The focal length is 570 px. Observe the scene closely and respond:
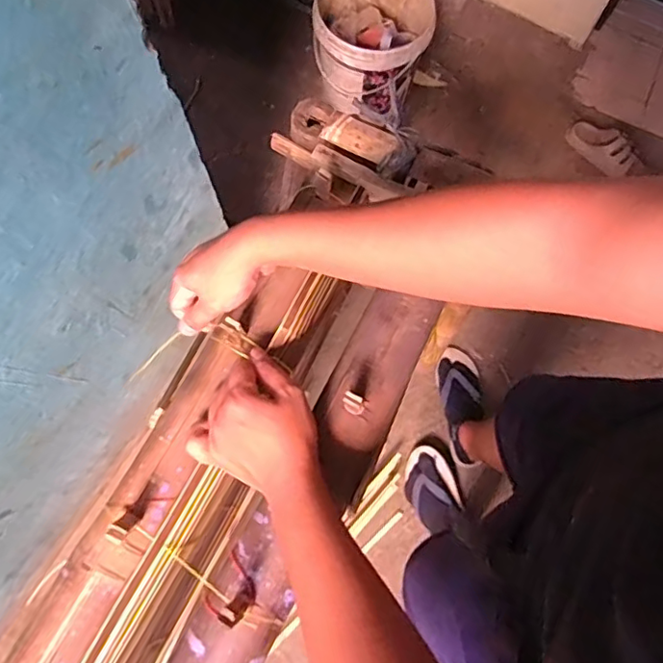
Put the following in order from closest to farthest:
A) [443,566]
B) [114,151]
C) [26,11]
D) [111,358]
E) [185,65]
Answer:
[26,11] → [114,151] → [443,566] → [111,358] → [185,65]

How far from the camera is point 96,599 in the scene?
22.55 inches

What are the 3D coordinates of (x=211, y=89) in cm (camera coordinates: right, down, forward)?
(-36.8, -74.1, 162.9)

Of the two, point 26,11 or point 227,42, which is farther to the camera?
point 227,42

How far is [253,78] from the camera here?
1.673m

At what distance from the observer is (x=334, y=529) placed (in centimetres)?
48.6

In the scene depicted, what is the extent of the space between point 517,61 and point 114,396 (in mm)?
1511

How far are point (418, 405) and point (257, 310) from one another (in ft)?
3.222

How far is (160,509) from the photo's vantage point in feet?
1.915

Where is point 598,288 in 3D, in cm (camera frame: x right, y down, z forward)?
(17.1, -3.0, 35.9)

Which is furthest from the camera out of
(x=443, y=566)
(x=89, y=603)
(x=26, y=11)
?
(x=443, y=566)

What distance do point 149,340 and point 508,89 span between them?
1213 millimetres

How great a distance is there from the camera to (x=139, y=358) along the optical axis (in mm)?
1088

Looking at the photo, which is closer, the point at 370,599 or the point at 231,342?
the point at 370,599

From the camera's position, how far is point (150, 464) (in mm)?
580

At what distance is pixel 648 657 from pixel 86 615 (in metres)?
0.473

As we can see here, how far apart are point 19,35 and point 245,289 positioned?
0.283 m

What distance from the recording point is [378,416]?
0.575 m

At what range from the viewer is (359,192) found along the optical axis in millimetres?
615

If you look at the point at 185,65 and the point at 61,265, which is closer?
the point at 61,265

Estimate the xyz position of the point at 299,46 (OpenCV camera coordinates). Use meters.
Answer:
(-0.105, -0.924, 1.693)

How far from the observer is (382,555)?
4.747ft

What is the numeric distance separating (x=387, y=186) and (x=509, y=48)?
4.580 feet
